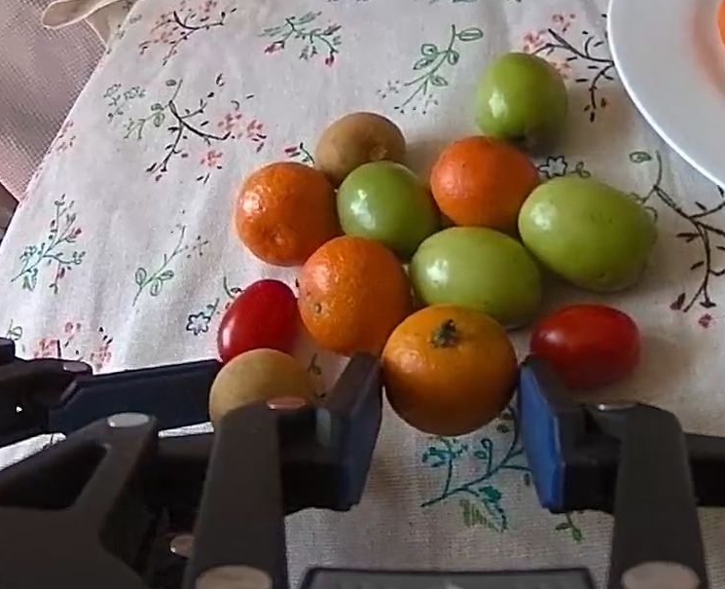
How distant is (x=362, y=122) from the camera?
0.743 feet

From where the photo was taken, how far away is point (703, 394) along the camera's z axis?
6.24 inches

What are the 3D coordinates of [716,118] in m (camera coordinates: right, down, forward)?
(0.102, -0.049, 0.187)

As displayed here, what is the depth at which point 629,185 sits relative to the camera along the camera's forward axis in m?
0.20

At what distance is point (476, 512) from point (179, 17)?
0.31 m

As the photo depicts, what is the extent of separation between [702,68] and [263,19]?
0.21 metres

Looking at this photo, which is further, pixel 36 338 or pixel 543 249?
pixel 36 338

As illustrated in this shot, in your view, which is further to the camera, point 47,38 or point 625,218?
point 47,38

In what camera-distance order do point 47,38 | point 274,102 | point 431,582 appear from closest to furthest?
point 431,582 < point 274,102 < point 47,38

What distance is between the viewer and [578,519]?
0.520 ft

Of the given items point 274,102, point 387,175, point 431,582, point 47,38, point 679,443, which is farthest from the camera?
point 47,38

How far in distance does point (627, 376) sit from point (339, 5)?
221mm

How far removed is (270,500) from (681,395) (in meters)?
0.12

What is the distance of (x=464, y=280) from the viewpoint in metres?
0.18

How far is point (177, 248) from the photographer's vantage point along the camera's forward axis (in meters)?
0.27

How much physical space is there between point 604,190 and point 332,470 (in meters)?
0.11

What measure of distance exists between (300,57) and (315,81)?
19 mm

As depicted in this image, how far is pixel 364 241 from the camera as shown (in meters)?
0.20

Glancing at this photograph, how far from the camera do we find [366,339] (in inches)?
7.51

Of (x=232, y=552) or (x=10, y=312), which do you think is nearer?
(x=232, y=552)

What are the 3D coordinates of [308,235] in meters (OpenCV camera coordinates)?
(-0.016, -0.018, 0.217)

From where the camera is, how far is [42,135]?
602 mm

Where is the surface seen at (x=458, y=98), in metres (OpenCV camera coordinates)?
(0.033, -0.068, 0.245)
